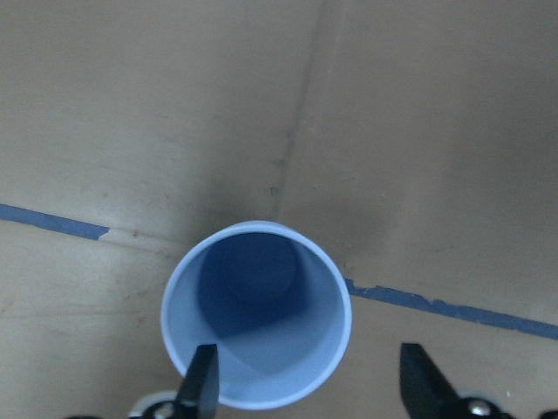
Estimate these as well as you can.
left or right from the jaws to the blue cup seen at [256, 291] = left
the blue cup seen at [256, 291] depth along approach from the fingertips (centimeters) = 11.0
